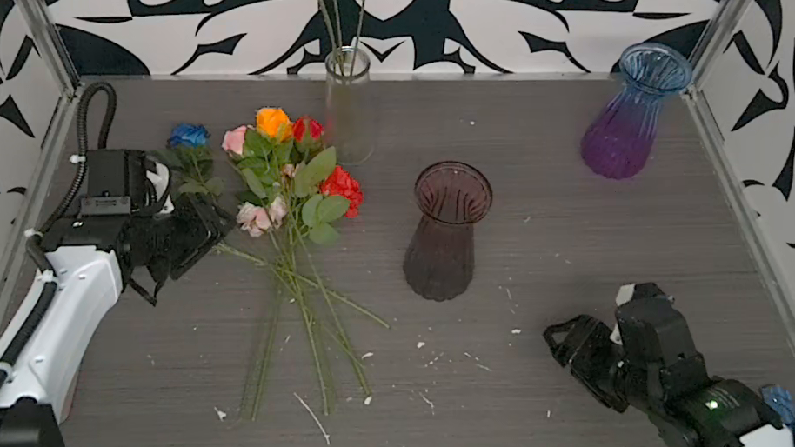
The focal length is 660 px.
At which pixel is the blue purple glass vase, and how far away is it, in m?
(650, 72), 1.011 m
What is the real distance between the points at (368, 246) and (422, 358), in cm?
18.7
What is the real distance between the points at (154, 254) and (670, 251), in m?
0.765
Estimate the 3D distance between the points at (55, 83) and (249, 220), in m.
0.534
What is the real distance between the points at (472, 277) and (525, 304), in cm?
8.4
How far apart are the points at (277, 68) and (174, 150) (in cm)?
29.5
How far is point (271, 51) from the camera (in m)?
1.248
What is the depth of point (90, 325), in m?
0.554
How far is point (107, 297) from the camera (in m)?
0.584
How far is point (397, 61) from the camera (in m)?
1.262
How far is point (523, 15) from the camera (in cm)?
118.6
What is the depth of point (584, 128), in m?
1.115
